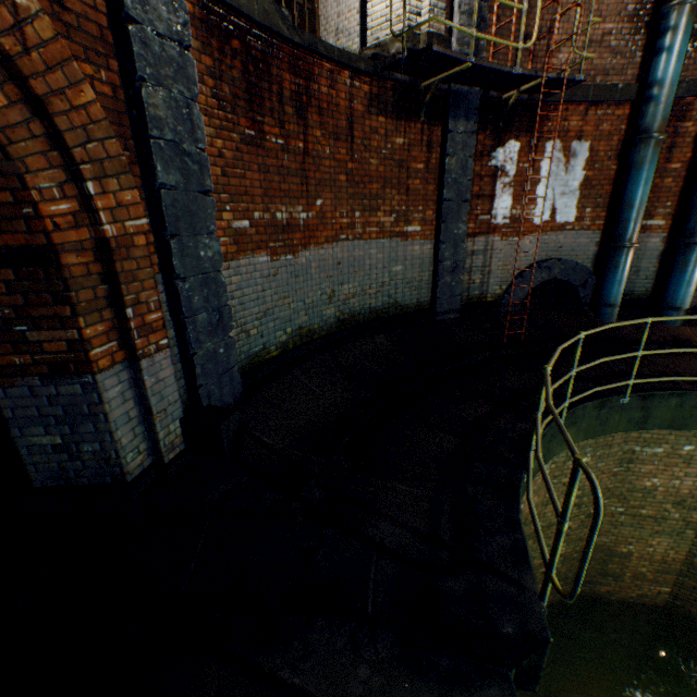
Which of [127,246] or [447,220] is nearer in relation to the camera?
[127,246]

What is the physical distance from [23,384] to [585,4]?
33.8 ft

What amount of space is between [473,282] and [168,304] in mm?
6524

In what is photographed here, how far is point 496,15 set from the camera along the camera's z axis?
20.4ft

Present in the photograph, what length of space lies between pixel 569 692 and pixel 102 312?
42.6 ft

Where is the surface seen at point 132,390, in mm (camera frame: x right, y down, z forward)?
(-1966, 381, 3170)

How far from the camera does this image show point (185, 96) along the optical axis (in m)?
3.14

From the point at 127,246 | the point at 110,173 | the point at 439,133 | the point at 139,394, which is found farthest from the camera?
the point at 439,133

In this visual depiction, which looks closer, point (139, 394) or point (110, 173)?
point (110, 173)

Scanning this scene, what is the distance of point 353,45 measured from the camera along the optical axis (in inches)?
280

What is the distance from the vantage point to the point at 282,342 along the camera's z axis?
5289 millimetres

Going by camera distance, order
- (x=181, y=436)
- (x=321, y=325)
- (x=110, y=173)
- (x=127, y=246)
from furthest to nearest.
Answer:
(x=321, y=325) → (x=181, y=436) → (x=127, y=246) → (x=110, y=173)

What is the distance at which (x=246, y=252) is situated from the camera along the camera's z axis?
4387mm

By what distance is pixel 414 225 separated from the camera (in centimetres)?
684

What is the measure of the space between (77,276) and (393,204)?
17.1ft

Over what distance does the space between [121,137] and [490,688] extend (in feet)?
16.3

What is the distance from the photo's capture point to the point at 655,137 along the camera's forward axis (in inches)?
259

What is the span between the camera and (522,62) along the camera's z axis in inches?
260

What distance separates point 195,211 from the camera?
338 centimetres

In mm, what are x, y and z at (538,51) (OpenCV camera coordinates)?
(3596, -5615, 6594)

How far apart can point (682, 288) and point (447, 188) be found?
550 centimetres

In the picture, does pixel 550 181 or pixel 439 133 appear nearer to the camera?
pixel 439 133

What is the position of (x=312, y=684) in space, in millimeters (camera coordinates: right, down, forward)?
(-236, 2175, 2256)
